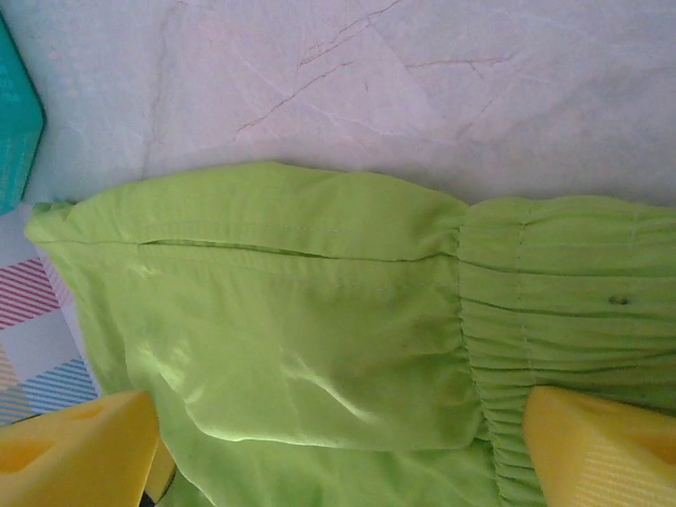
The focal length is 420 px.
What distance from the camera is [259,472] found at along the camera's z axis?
20.3cm

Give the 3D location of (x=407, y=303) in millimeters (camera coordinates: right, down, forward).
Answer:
(20, 13, 111)

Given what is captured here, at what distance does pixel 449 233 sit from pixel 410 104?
3.7cm

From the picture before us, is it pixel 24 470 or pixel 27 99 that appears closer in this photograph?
pixel 24 470

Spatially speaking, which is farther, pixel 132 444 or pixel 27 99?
pixel 27 99

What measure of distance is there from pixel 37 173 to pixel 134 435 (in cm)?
43.6

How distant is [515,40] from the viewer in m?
0.09

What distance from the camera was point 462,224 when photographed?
0.327 ft

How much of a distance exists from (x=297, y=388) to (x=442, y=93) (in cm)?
10.5

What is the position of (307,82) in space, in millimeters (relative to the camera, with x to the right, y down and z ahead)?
(-8, -55, 133)

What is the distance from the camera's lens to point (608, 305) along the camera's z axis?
0.269 feet

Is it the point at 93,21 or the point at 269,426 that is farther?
the point at 93,21

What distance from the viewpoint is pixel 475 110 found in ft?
0.33

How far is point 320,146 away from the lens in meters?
0.14

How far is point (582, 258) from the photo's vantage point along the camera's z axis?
8.3cm

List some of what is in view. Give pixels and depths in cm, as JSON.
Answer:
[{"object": "gathered waistband", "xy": [561, 284], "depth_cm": 8.6}]

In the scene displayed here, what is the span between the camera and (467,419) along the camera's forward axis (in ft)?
0.36

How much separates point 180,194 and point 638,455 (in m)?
0.17
